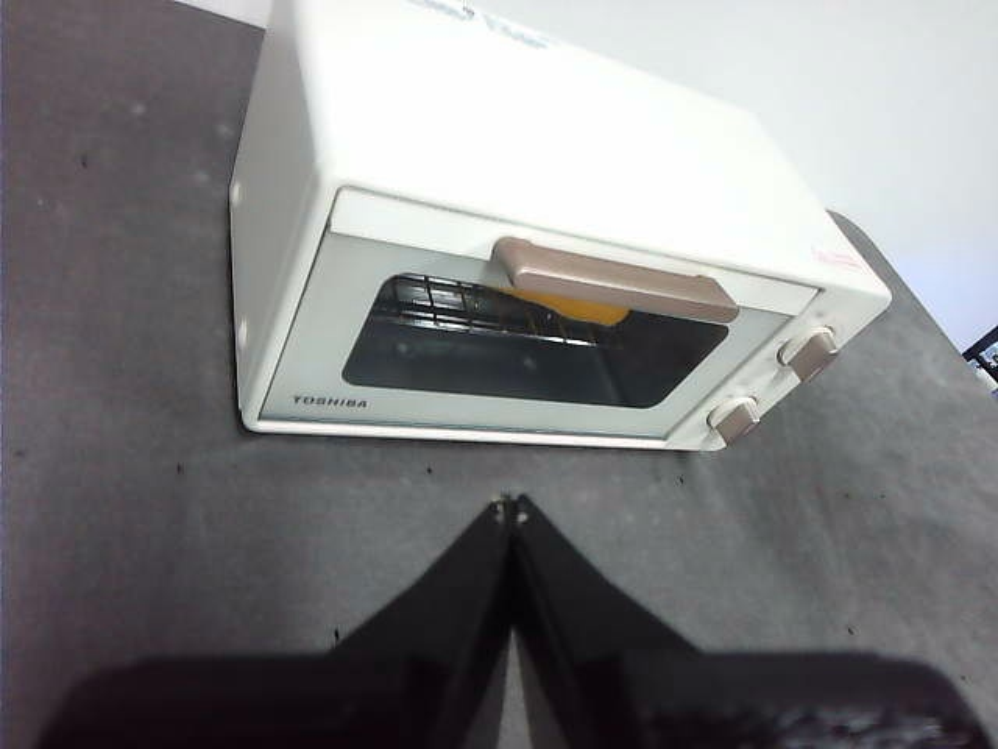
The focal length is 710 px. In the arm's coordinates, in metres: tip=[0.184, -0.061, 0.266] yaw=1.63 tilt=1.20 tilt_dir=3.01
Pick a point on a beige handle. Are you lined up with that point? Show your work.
Beige handle: pixel (612, 281)
Where the gripper would land, going straight down: below the image
Offset right in the image ≈ 0.079 m
Offset up in the image ≈ 0.193 m
Image right, in the arm's axes = (cos(yaw), sin(yaw)) = (cos(1.63), sin(1.63)) = (-0.059, 0.998)
Image up, in the arm's axes = (-sin(yaw), cos(yaw)) = (-0.998, -0.059)
Move = offset right * image right + offset up * image up = 0.079 * (-0.059, 0.998) + 0.193 * (-0.998, -0.059) = (-0.197, 0.067) m
New position = tip + move = (0.184, -0.061) + (-0.197, 0.067) = (-0.013, 0.006) m
Distance to move = sqrt((-0.197)^2 + 0.067^2) = 0.208 m
Lined up (within 0.02 m)? 0.208 >= 0.02, so no
